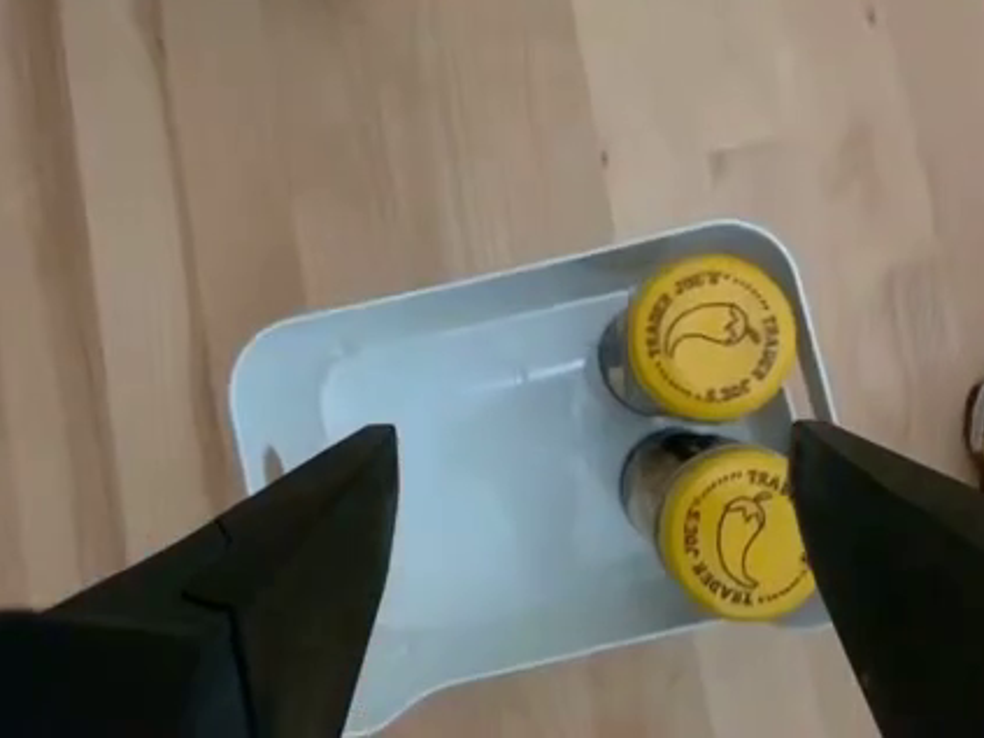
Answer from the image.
For grasp planning: is the width of the lid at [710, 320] less than 20 mm? (yes/no)
Answer: no
Horizontal centring check: should the lid move left or right, with the camera held still?
Answer: left
